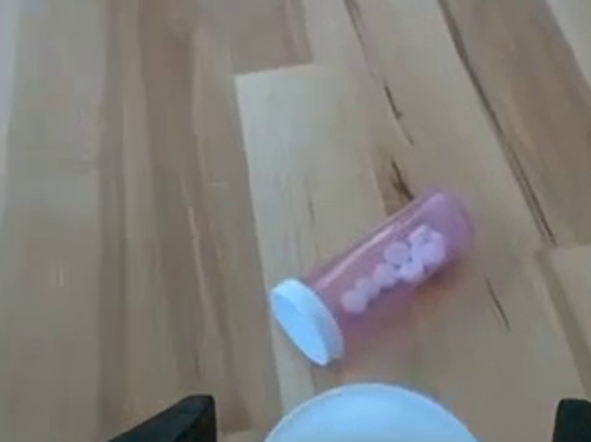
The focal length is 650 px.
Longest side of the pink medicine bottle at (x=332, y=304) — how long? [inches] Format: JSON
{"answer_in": 2.6}
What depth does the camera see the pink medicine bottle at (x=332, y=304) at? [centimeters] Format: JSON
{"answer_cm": 19.0}
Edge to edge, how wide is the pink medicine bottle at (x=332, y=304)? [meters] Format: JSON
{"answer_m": 0.024}
